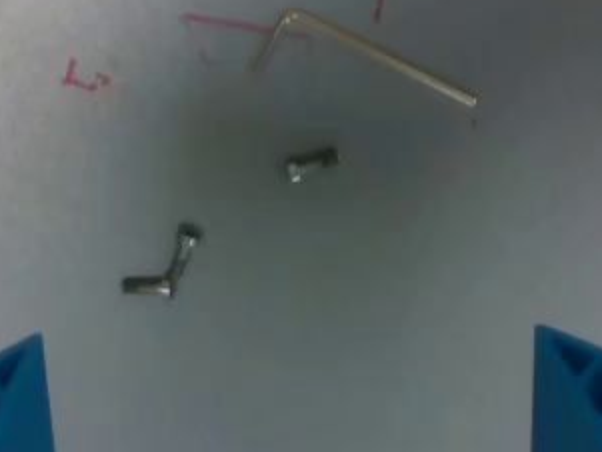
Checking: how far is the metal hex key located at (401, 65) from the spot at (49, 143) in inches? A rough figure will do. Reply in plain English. Roughly 4 inches in a straight line.
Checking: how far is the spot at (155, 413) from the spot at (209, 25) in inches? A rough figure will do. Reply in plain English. Roughly 5 inches in a straight line.
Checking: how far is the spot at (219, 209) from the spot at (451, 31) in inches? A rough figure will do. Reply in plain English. Roughly 3 inches in a straight line.
